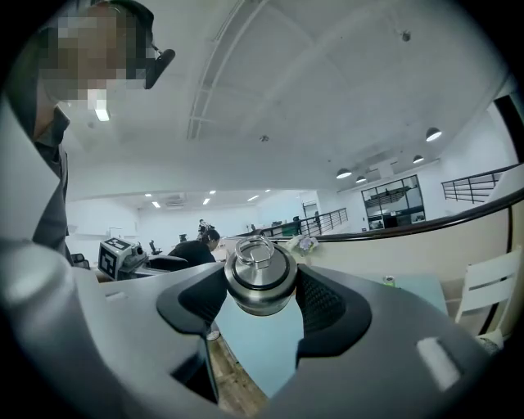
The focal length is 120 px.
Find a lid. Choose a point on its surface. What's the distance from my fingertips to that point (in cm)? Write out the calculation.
Where the fingertips would meet: pixel (256, 262), depth ≈ 10.7 cm
Lid: pixel (260, 267), depth ≈ 8.7 cm
Forward = object depth − fingertip depth = 8.7 − 10.7 = -2.0 cm
Right of the fingertips ≈ 0.5 cm
Down from the fingertips ≈ -0.6 cm
Straight-line distance = √(forward² + right² + down²) = √((-2.0)² + 0.5² + (-0.6)²) = 2.1 cm
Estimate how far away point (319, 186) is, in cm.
479.0
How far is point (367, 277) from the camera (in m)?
0.579
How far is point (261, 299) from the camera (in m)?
0.077
